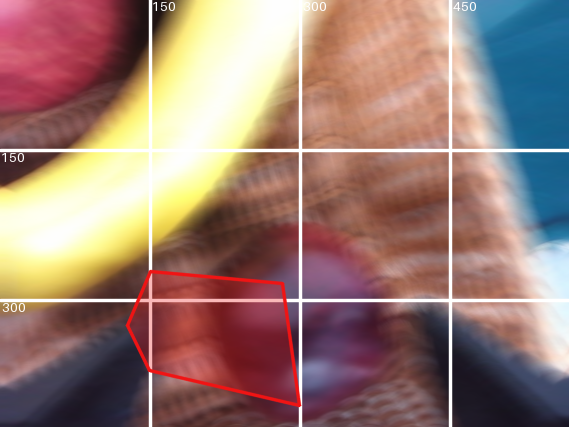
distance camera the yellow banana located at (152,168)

approximately 12.5 centimetres

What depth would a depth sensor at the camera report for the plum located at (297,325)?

approximately 11.1 centimetres

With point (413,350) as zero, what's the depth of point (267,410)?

approximately -5.3 centimetres

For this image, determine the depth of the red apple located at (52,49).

approximately 11.4 centimetres

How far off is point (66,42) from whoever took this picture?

approximately 11.6 centimetres

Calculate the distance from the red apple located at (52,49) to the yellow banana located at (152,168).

approximately 4.2 centimetres

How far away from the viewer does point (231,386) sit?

approximately 11.9 centimetres

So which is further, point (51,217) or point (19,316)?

point (19,316)

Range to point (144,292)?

approximately 16.7 centimetres

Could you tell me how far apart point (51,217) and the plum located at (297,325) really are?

approximately 7.4 centimetres

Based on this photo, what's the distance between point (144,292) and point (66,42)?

approximately 9.7 centimetres

